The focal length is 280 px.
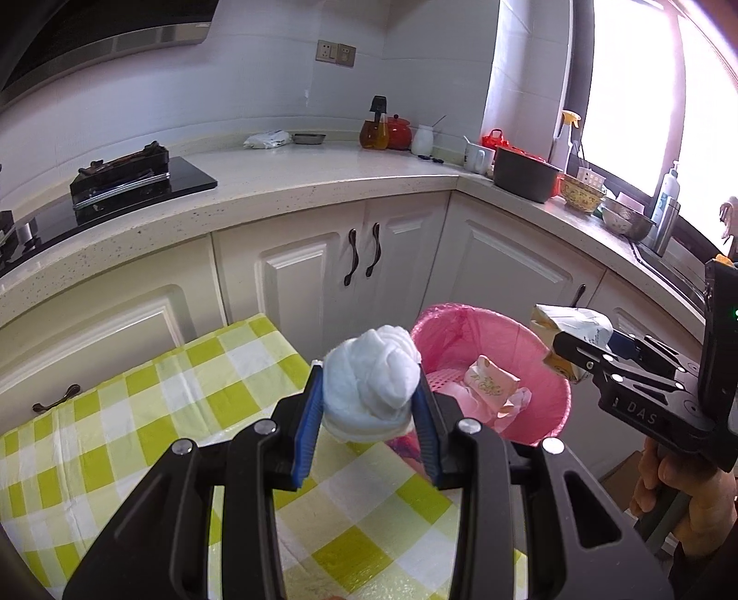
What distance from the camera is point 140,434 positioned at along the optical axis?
23.8 cm

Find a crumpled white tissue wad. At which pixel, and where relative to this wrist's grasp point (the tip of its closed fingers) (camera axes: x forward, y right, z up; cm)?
(371,378), offset (-2.7, 0.2, 0.7)

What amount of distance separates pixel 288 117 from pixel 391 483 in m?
1.04

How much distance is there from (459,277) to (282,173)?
1.830ft

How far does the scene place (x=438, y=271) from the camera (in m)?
0.83

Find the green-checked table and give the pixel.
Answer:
(138,438)

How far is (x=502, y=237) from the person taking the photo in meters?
0.64

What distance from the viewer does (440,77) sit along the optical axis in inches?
29.17

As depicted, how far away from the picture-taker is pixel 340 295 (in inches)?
24.28

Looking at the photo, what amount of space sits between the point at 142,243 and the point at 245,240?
0.530ft

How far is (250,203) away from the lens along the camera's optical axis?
33.1 centimetres

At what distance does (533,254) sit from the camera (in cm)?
59.0

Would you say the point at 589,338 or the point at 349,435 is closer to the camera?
the point at 349,435

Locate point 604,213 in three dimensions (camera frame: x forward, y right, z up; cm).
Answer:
(60.7, 71.5, 27.2)

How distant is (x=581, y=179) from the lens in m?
0.68

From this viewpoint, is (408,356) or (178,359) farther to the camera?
(178,359)

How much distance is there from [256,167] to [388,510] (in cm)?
57.4

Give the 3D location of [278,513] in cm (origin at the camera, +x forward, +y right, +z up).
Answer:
(21.6, -8.9, -20.8)

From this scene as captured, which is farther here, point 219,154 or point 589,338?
point 219,154
